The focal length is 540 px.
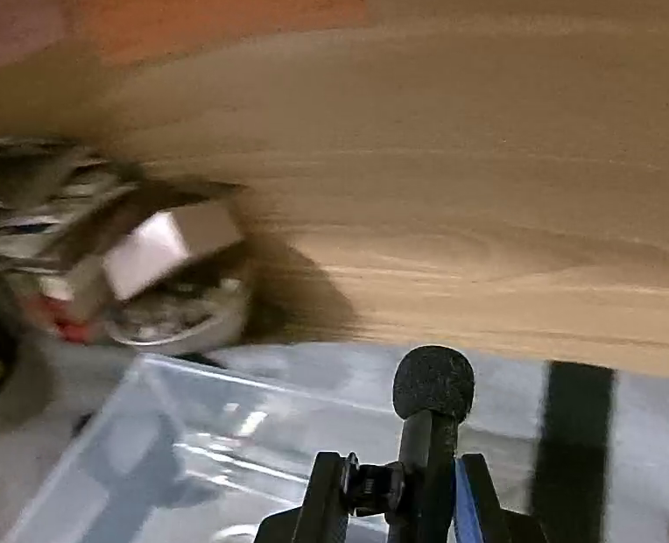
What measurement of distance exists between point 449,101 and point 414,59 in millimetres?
32

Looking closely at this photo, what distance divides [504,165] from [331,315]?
0.571ft

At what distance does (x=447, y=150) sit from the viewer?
1.027 ft

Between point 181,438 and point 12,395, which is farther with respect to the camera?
point 12,395

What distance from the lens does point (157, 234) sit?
1.095 feet

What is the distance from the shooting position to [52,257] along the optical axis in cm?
33.0

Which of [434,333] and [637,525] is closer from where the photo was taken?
[637,525]

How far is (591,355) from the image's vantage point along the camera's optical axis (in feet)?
1.118

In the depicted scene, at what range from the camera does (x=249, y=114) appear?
346 millimetres

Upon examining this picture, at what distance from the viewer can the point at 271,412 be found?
0.245 metres

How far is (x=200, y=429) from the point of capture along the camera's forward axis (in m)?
0.283

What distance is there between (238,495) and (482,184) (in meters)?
0.226

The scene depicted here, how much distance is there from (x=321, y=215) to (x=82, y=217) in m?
0.163

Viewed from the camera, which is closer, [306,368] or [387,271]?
[306,368]

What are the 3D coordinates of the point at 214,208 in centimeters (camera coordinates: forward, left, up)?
(37.3, 8.4, 4.5)

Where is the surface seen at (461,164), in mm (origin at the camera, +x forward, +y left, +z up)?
(314, -74, 65)

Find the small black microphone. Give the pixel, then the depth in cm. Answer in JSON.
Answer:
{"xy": [427, 461], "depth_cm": 11.9}

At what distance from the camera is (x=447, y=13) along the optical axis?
269mm
